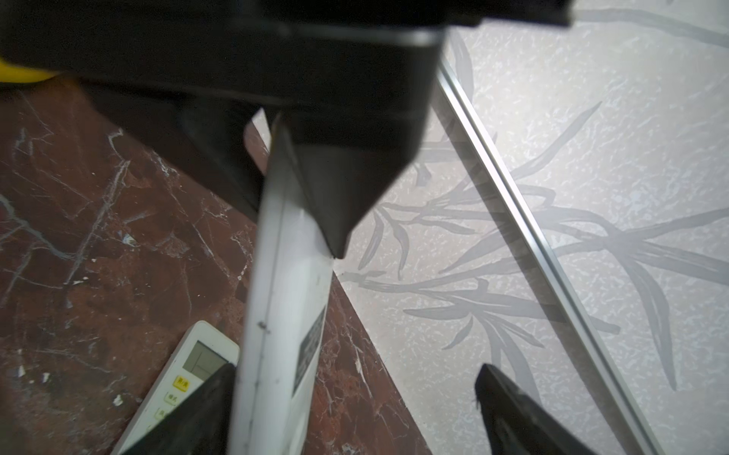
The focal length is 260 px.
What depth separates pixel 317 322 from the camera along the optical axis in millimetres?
97

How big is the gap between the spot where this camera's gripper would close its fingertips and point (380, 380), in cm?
48.8

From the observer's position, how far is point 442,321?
0.57 meters

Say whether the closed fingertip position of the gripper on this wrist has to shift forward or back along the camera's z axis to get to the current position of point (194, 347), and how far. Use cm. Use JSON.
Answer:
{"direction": "forward", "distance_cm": 12.8}

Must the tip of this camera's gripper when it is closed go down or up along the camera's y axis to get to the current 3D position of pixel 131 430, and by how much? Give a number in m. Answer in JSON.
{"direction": "down", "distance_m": 0.071}

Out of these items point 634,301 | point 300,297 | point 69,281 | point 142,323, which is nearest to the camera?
point 300,297

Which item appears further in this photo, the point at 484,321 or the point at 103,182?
the point at 484,321

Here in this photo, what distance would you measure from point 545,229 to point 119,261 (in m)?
0.65

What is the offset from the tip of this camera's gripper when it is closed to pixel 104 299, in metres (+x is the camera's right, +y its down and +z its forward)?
(-0.192, 0.000, 0.103)

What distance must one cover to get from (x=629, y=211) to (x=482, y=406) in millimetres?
601

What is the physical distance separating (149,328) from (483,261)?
551 mm

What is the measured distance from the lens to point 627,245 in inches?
18.72

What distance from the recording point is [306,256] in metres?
0.07

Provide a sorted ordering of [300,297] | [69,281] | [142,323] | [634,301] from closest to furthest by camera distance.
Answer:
1. [300,297]
2. [69,281]
3. [142,323]
4. [634,301]

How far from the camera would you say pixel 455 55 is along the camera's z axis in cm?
51.5

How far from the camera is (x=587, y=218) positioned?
0.49m

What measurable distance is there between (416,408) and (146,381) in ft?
1.91

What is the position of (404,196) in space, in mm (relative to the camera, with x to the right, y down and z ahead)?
(108, -68, 566)

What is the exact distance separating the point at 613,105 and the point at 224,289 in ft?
2.28

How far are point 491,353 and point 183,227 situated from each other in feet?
2.01

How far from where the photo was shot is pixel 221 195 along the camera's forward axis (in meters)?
0.07

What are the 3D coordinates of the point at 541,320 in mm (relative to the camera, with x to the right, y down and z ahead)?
(383, 175, 527)

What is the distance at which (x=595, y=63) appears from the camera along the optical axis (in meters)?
0.47

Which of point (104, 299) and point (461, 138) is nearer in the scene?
point (104, 299)

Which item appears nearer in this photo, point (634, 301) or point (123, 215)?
point (123, 215)

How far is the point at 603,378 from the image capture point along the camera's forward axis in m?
0.47

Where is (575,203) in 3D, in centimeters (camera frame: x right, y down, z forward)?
(42.0, -4.8, 49.0)
